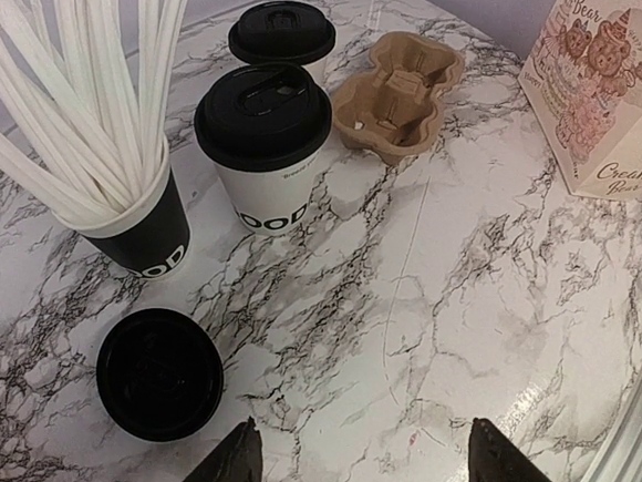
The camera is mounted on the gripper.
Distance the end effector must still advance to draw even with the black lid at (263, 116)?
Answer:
154 mm
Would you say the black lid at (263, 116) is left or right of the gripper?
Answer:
left
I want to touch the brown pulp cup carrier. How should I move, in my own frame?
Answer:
right: 26 mm, up: 63 mm, forward: 335 mm
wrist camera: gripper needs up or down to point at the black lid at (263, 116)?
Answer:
up
